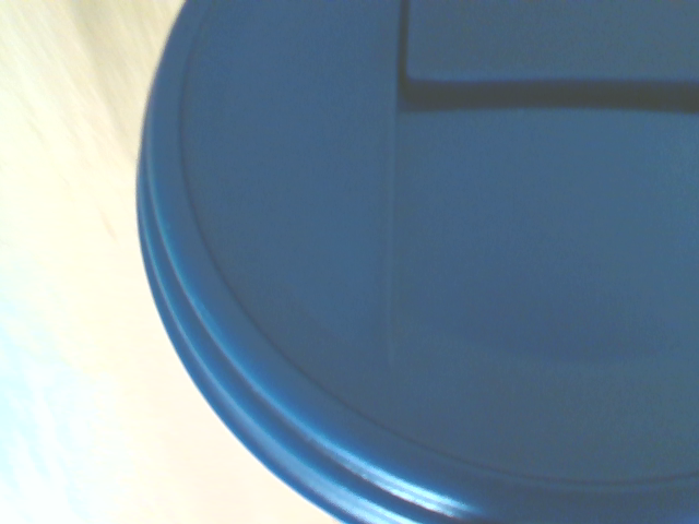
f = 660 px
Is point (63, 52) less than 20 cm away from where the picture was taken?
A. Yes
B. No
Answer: B
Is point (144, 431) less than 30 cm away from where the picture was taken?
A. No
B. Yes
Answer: A
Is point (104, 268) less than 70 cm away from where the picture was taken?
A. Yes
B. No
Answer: A
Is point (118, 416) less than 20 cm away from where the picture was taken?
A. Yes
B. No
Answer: B
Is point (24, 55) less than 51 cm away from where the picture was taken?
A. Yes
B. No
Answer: A
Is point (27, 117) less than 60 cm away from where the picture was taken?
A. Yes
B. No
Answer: A
